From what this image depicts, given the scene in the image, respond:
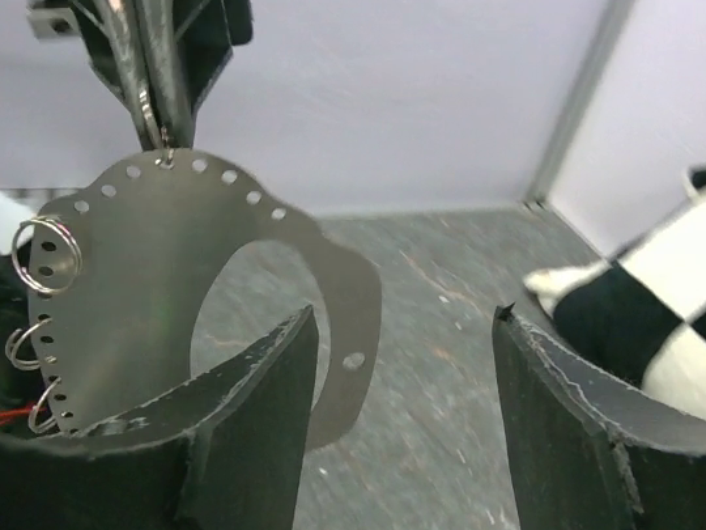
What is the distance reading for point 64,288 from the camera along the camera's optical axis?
168 millimetres

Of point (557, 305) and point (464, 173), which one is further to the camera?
point (464, 173)

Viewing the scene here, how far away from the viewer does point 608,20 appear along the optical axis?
81.9 cm

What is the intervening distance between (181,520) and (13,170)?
0.760 meters

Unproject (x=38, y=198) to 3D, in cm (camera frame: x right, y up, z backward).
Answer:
(-37.2, 8.0, -71.1)

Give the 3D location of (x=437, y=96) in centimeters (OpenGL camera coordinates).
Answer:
(12.7, 25.1, -82.9)

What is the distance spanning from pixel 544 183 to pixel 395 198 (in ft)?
0.954

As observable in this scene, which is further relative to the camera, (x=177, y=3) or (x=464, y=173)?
(x=464, y=173)

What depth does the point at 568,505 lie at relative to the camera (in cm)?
7.6

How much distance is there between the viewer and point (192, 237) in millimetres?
168

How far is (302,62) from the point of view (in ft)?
2.405

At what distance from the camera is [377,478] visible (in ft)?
1.621

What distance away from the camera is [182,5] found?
0.198 metres

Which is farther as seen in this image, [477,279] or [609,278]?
[477,279]

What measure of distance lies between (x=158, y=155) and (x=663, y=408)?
0.139 meters

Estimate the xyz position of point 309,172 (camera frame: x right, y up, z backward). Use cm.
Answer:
(-6.2, 13.7, -84.2)

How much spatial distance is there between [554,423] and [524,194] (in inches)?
39.30

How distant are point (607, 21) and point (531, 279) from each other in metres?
0.434

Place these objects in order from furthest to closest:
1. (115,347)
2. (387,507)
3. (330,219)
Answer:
(330,219)
(387,507)
(115,347)

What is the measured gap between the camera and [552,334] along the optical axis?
0.686 m

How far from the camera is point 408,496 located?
485 mm

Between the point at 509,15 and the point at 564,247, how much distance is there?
356 millimetres

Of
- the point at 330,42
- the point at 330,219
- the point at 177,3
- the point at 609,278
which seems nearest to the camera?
the point at 177,3
